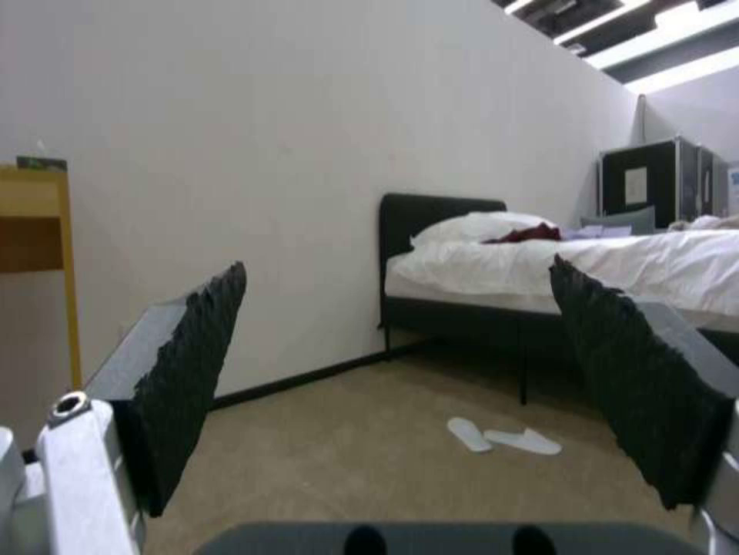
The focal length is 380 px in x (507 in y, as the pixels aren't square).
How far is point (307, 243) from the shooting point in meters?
2.05

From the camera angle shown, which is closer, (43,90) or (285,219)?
(43,90)

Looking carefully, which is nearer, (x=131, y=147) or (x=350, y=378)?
(x=131, y=147)

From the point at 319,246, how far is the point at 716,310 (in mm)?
1645

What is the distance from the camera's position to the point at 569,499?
1047 mm

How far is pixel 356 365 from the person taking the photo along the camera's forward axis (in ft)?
7.41

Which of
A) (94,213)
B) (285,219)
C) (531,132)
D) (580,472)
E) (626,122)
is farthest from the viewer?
(626,122)

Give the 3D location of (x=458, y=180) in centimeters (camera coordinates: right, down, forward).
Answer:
(65.0, -54.3, 277.7)

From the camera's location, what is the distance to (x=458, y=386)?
189.8cm

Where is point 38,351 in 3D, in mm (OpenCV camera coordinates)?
(-1221, 201, 1379)

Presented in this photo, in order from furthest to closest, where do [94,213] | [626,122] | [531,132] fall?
[626,122] > [531,132] > [94,213]

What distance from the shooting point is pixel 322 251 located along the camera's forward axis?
210.6 centimetres

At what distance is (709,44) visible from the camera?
5.03 meters

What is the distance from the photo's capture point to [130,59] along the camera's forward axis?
153.2 centimetres

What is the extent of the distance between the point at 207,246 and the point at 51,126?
0.63m

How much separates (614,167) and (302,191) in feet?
12.19

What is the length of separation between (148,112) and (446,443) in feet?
5.15

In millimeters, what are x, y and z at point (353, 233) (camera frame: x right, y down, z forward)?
(-97, -200, 2229)

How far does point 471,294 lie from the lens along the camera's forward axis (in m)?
1.80

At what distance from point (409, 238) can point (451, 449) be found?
127.4 cm

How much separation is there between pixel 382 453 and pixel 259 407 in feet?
2.37

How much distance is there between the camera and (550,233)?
1.87 metres
